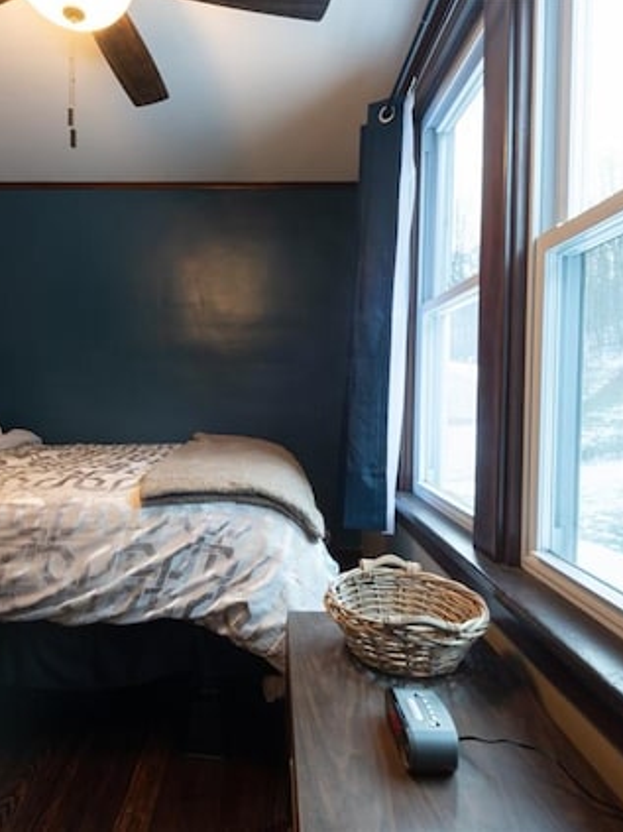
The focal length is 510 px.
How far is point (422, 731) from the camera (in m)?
0.665
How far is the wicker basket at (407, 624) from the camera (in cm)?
91.4
